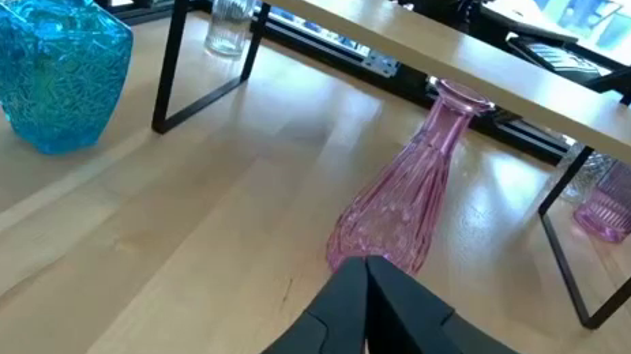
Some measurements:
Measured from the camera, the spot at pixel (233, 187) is 35 centimeters away.
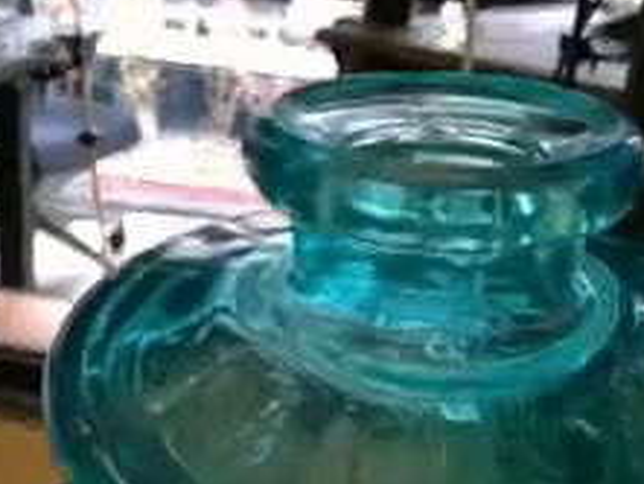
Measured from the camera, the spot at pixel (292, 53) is 313 centimeters away.
